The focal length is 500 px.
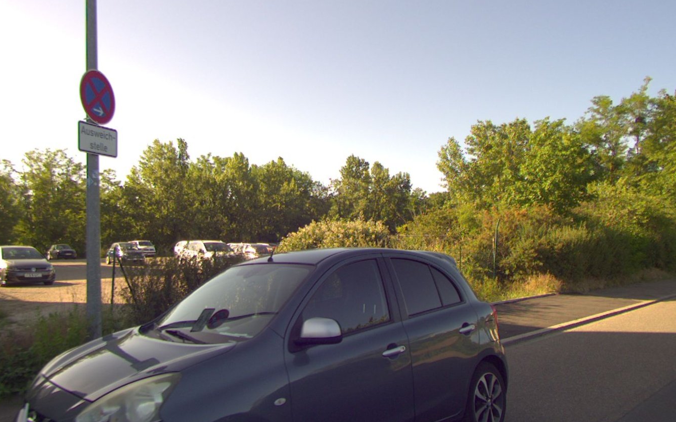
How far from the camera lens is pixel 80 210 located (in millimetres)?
64578

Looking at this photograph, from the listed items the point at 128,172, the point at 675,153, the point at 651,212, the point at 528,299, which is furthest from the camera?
the point at 128,172

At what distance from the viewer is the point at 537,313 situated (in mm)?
10805

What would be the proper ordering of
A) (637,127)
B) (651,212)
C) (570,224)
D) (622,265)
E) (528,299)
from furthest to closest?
(637,127)
(651,212)
(622,265)
(570,224)
(528,299)

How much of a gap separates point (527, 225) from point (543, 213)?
49.7 inches

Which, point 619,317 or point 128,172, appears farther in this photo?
point 128,172

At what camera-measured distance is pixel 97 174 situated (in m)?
69.0

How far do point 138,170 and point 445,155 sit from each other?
5151 cm

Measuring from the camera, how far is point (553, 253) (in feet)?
51.2

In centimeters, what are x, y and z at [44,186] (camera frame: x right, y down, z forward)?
(-3802, -305, 6119)

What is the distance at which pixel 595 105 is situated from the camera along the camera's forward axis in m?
41.0

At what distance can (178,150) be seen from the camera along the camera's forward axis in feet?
253

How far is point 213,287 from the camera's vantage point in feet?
12.3

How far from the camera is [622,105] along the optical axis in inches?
1516

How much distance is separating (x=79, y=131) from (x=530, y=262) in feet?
44.6

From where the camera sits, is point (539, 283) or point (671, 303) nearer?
point (671, 303)

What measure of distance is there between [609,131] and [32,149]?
216 ft

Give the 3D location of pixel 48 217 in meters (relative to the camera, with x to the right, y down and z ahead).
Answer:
(-37.32, 0.68, 60.75)

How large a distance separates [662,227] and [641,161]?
56.0ft

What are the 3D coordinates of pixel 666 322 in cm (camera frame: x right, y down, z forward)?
(611, 204, 1005)

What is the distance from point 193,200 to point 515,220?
216 feet

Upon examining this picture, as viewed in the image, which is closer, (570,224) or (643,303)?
(643,303)

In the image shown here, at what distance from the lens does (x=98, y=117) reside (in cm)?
538
